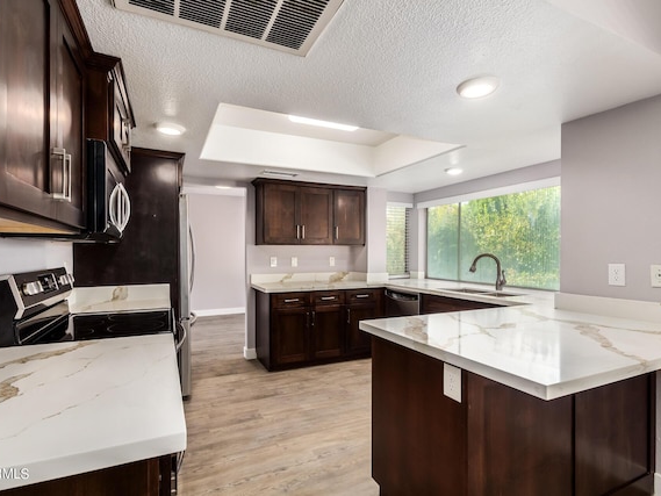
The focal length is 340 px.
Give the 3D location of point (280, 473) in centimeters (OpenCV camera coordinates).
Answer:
(-29, 131, 198)

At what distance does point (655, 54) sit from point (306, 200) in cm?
311

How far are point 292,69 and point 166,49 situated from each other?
21.3 inches

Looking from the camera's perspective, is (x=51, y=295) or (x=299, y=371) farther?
(x=299, y=371)

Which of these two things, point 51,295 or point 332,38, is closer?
point 332,38

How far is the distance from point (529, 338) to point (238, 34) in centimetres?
178

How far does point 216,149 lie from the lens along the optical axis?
314cm

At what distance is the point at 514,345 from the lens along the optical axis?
1.45 metres

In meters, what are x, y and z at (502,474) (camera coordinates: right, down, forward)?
(0.66, 0.87, 1.34)

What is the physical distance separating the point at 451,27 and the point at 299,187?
113 inches

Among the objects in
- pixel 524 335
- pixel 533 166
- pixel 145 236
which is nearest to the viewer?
pixel 524 335

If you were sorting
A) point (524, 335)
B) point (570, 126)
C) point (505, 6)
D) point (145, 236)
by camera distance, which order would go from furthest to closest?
point (145, 236), point (570, 126), point (524, 335), point (505, 6)

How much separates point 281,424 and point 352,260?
8.41 ft

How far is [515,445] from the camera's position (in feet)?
4.52

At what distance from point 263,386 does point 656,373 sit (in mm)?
2824

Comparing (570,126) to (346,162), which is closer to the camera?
(570,126)

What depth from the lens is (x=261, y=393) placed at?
3.10m

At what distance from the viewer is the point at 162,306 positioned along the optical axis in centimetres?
240

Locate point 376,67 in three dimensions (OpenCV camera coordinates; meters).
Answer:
(0.22, -0.85, 1.62)

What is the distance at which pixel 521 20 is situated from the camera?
4.27 ft

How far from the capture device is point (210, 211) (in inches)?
264

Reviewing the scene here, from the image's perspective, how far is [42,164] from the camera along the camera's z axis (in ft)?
3.08

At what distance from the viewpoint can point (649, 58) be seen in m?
1.57
